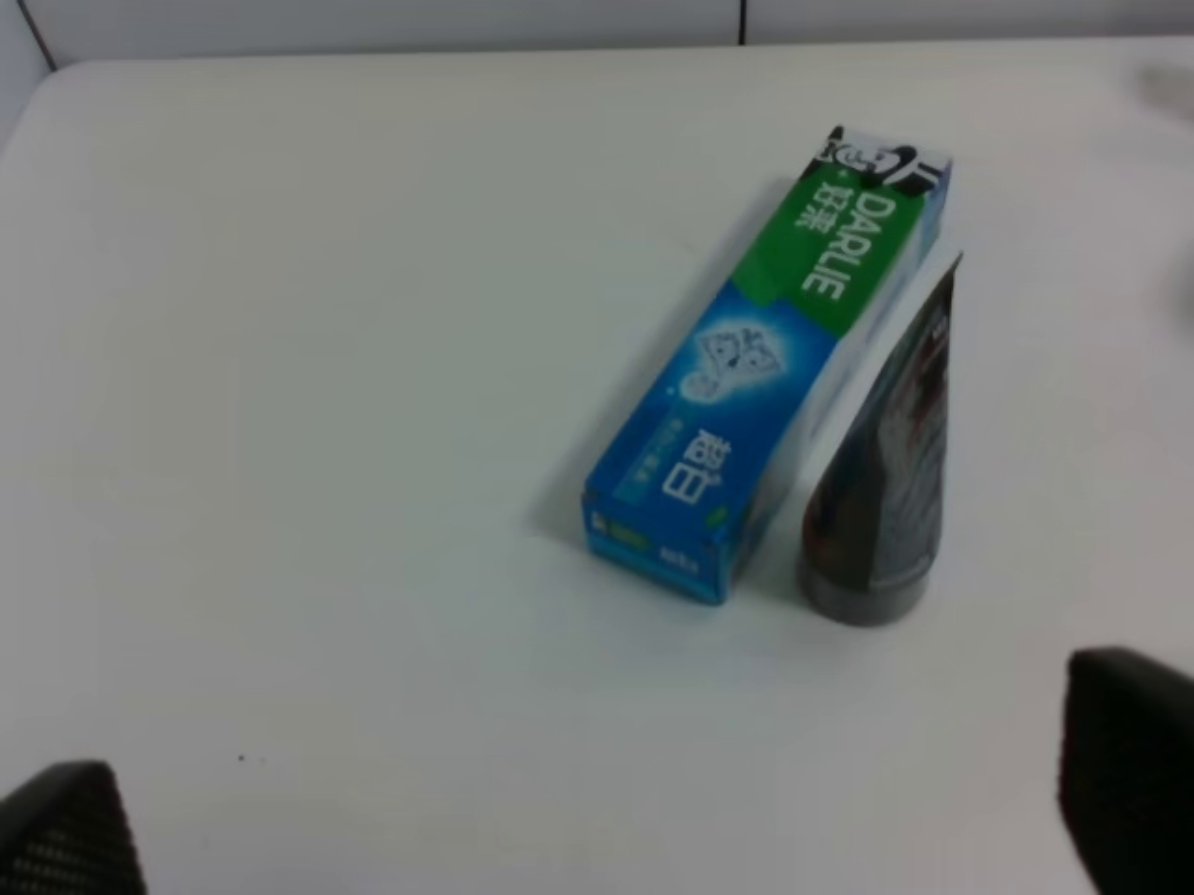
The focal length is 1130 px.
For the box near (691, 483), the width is 61mm.
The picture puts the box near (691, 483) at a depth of 405mm.
